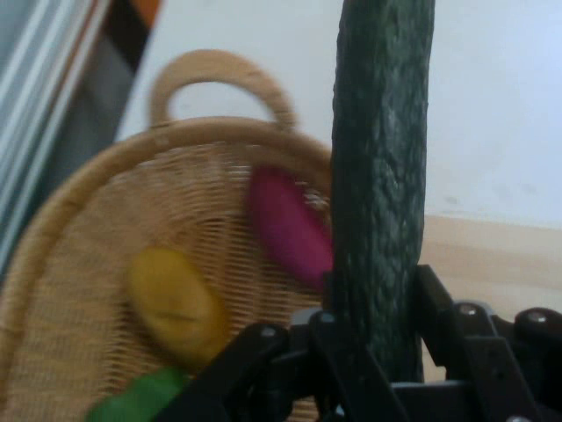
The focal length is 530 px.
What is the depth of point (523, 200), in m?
0.405
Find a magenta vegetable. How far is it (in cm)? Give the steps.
Location: (293, 235)
Edge pixels: (264, 245), (314, 211)
Span in the image = √((314 - 264)² + (245 - 211)²) = 60 px
Actual span ≈ 4.3 cm
Distance from the camera = focal length · actual span / span in the image = 530 · 4.3 / 60 = 38.0 cm
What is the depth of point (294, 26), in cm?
50.5
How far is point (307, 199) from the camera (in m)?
0.371
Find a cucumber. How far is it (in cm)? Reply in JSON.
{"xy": [385, 35], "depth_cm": 16.1}
